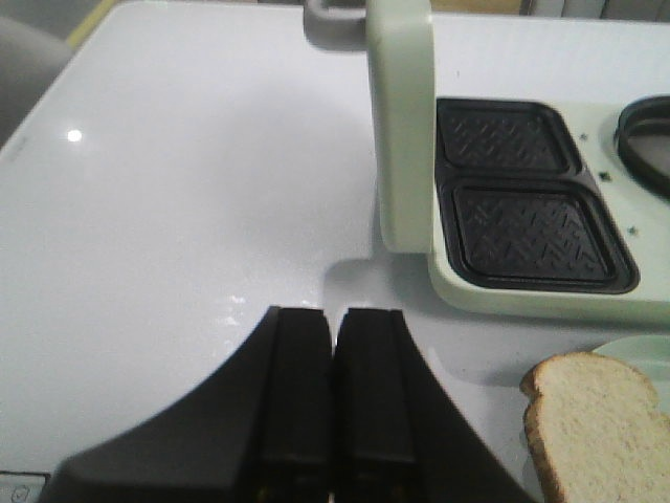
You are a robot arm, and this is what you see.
> So how far away from us is the point at 245,237 in this picture, in centimeters? Roughly is fine.
I'd say 47 centimetres.
> Please determine how far apart the point at 352,24 and the point at 542,137 are. I need it in centimeters. Roughly is fine.
29 centimetres or so.
> How distant is the point at 653,343 from the point at 245,237, in centimeters? Roughly is fine.
About 34 centimetres apart.
